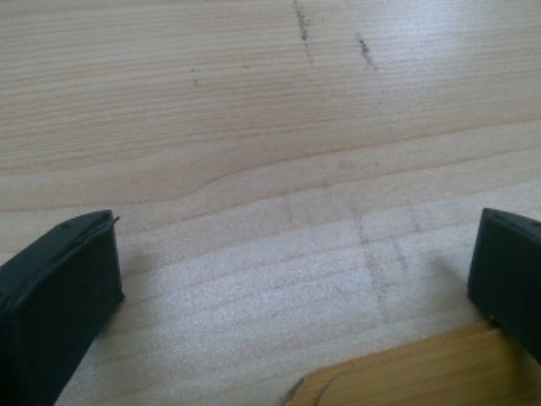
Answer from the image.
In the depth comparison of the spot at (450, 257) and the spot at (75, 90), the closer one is the spot at (450, 257).
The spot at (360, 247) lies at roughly 10.6 centimetres from the camera.
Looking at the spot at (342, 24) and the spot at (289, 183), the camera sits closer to the spot at (289, 183).
